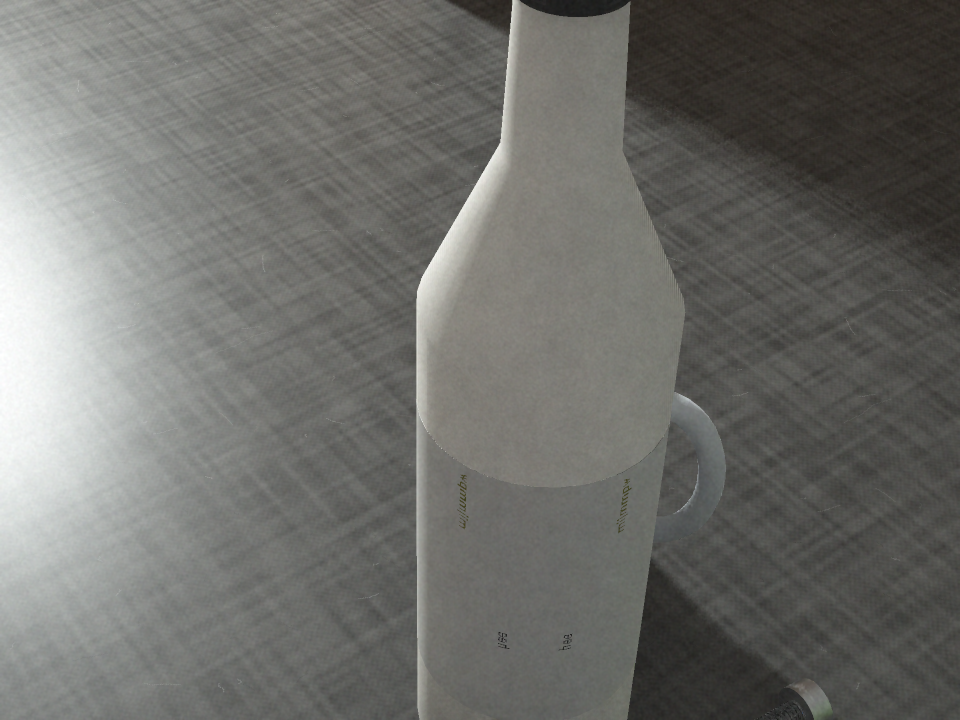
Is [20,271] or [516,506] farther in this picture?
[20,271]

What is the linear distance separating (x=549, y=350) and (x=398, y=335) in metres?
0.312

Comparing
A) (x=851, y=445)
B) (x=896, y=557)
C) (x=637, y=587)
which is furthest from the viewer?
(x=851, y=445)

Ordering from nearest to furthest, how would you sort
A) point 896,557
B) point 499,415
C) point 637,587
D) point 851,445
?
point 499,415 < point 637,587 < point 896,557 < point 851,445

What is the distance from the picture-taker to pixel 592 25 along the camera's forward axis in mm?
371

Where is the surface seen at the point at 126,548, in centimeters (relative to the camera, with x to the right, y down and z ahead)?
(-13.9, 7.4, 61.7)

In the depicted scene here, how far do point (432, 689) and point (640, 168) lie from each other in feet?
1.240

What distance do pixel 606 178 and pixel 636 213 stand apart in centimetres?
1.7

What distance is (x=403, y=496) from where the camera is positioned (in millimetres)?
642

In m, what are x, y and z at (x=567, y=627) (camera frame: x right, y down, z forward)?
(0.027, 0.082, 0.481)

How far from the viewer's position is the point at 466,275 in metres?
0.417

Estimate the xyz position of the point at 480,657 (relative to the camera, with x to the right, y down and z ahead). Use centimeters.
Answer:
(0.0, 9.4, 49.5)

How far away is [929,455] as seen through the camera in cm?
66.7

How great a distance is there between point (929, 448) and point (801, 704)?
16.7cm

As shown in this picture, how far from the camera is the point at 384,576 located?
609mm

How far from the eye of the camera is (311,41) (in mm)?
916

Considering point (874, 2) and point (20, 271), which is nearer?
point (20, 271)

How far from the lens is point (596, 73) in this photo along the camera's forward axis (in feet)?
1.245

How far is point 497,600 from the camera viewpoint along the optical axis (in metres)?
0.474

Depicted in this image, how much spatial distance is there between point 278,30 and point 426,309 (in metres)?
0.534

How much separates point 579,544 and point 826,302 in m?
0.328

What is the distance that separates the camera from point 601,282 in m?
0.408

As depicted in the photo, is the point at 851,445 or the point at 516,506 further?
the point at 851,445
